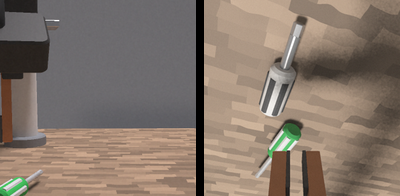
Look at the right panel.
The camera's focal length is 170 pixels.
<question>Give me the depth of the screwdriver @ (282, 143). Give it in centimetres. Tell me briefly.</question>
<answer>The camera is 20.9 centimetres from the screwdriver @ (282, 143).</answer>
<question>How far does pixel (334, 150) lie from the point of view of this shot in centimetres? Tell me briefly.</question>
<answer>Looks like 26.2 centimetres.</answer>
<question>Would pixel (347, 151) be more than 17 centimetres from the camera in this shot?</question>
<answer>Yes.</answer>
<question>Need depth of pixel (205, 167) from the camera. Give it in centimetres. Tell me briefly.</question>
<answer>Roughly 27.3 centimetres.</answer>
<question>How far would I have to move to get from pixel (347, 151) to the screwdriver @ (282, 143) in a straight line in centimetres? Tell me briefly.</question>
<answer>They're about 11.0 centimetres apart.</answer>
